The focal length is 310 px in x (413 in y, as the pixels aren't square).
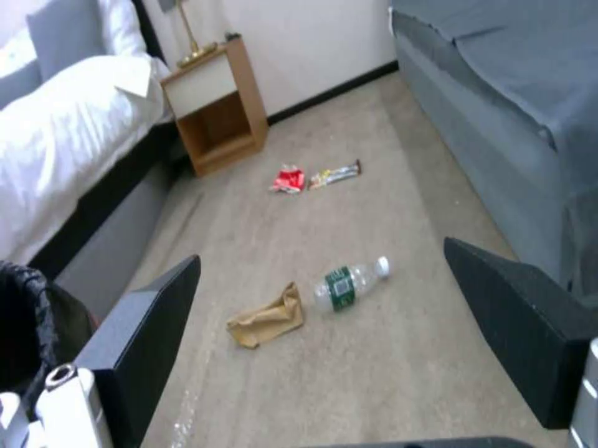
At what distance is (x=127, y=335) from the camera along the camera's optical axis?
7.9 centimetres

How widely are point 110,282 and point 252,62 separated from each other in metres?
1.199

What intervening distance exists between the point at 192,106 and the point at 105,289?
32.79 inches

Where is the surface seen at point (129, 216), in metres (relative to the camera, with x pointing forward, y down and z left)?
(1.315, -0.014, 0.721)

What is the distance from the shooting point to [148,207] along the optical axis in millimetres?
1484

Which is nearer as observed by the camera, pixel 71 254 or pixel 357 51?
pixel 71 254

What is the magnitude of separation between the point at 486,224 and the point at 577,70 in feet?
1.223

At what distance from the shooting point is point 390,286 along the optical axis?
0.701 metres

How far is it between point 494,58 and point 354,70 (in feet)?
4.359

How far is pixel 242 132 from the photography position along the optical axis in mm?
1765

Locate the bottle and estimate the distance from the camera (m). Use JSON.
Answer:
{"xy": [349, 284], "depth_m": 0.683}

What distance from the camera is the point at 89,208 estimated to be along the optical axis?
3.717ft

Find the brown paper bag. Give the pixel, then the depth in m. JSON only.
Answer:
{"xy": [266, 318], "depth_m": 0.717}

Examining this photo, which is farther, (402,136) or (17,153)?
(402,136)

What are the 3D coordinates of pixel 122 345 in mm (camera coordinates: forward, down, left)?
(77, 23, 44)

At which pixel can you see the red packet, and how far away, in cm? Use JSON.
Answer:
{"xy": [288, 180], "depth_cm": 124.8}

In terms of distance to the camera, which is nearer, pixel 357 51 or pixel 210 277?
pixel 210 277

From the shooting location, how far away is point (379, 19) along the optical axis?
66.58 inches

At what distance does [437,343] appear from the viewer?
56.6 cm

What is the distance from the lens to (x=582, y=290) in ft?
1.366
